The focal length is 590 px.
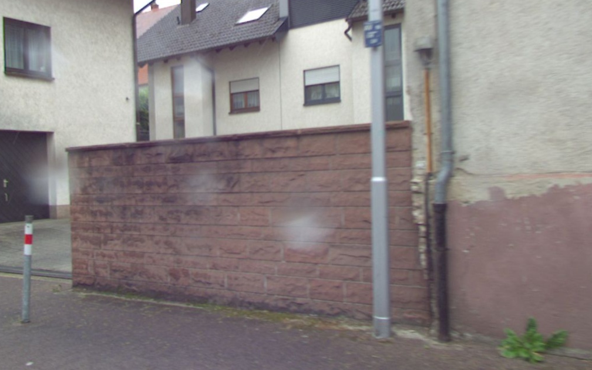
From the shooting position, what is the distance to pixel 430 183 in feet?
15.8

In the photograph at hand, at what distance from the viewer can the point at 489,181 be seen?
15.1 feet

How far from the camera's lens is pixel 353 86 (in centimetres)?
2101

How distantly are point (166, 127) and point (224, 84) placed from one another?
10.1 feet

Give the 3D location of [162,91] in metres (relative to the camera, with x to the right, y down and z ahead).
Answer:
(-5.66, -3.90, 24.42)

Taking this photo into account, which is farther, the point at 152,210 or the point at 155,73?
the point at 155,73

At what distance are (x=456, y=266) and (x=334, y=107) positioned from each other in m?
17.0

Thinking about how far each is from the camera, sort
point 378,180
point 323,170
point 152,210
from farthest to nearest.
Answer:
point 152,210, point 323,170, point 378,180

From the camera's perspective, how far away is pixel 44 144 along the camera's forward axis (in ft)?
45.0

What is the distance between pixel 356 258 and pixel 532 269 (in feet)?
4.53

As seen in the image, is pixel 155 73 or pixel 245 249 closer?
pixel 245 249

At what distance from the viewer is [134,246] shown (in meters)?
6.38

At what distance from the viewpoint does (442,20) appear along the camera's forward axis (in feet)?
15.6

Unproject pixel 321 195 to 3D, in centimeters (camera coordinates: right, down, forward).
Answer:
(21, 9, 538)

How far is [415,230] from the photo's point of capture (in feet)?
16.5

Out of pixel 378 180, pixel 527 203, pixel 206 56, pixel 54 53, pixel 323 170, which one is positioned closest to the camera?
pixel 527 203

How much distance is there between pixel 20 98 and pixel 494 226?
38.0 feet

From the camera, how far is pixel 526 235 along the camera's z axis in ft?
14.7

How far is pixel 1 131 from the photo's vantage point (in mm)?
12412

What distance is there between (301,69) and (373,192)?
1733 cm

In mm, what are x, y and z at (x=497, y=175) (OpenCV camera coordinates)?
(1464, -67, 4651)

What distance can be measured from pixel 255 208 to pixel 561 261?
8.37 feet
